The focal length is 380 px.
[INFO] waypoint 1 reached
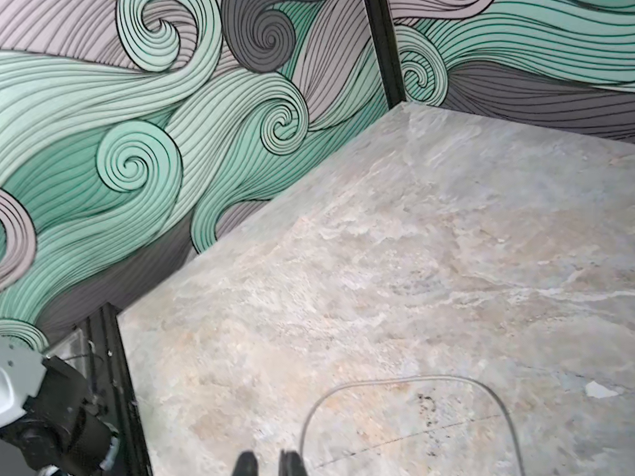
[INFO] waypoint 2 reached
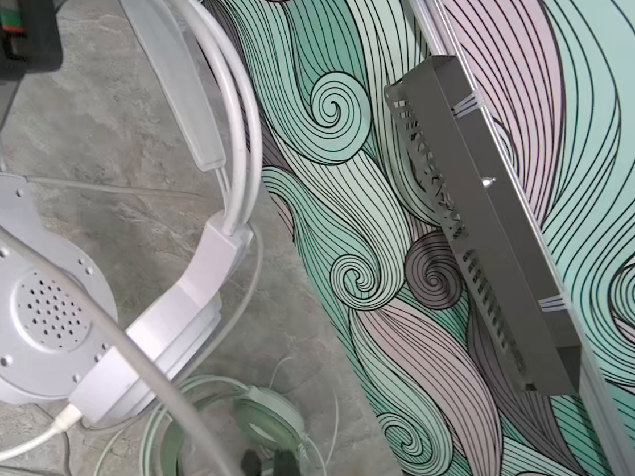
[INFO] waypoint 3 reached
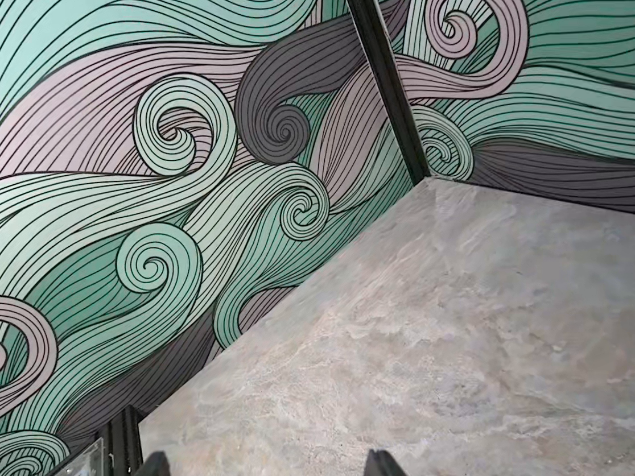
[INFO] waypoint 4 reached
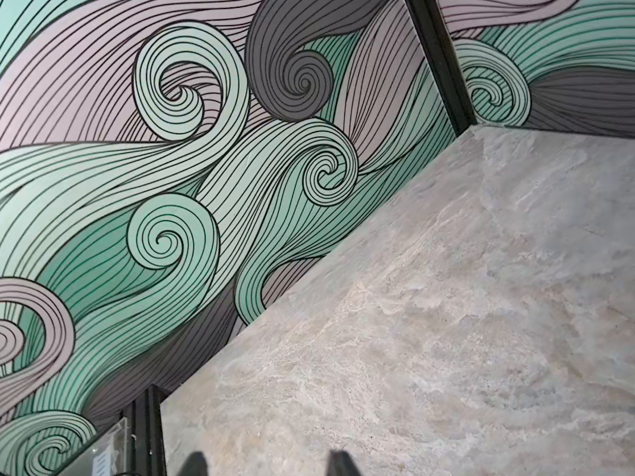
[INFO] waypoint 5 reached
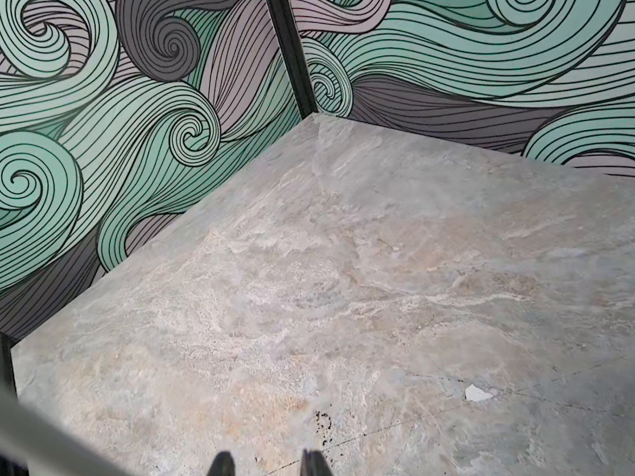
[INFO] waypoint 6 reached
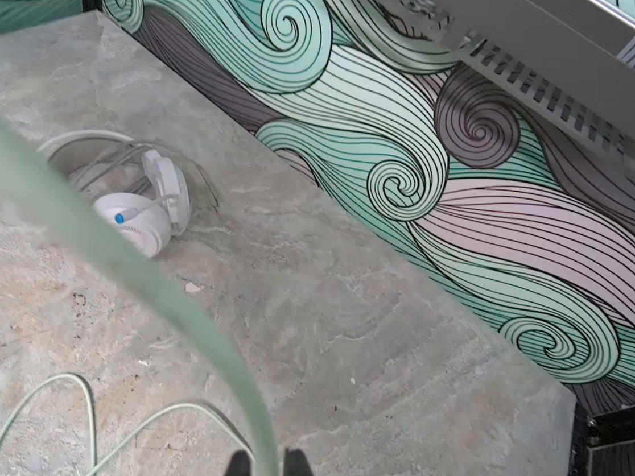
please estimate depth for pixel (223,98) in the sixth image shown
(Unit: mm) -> Around 751 mm.
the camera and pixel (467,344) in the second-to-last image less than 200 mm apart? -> no
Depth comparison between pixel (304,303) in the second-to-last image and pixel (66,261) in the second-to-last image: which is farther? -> Pixel (66,261) in the second-to-last image is the more distant one.
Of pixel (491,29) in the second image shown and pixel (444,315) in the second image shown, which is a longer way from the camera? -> Farther: pixel (444,315) in the second image shown
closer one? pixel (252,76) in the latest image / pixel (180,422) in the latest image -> That's pixel (180,422) in the latest image.
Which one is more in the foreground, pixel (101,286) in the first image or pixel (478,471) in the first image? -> The closer one is pixel (478,471) in the first image.
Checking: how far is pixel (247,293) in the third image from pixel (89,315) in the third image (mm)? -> Estimated: 288 mm.
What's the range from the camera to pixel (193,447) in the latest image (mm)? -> Roughly 400 mm from the viewpoint.
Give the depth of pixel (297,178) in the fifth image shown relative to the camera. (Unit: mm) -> About 681 mm.
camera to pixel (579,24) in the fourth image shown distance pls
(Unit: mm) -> 516 mm or so.
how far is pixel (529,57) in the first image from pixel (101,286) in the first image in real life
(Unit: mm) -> Estimated: 804 mm.
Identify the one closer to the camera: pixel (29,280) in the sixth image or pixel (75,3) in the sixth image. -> Pixel (29,280) in the sixth image is nearer.
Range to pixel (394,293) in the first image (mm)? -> Estimated at 506 mm.
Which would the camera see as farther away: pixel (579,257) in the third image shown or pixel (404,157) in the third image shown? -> It would be pixel (404,157) in the third image shown.
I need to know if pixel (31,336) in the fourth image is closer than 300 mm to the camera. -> no
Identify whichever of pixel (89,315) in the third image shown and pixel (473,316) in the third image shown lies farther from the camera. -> It would be pixel (89,315) in the third image shown.
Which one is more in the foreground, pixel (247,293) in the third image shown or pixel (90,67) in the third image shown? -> Pretty sure it's pixel (90,67) in the third image shown.
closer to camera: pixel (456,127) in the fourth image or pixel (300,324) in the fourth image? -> Pixel (300,324) in the fourth image sits closer.
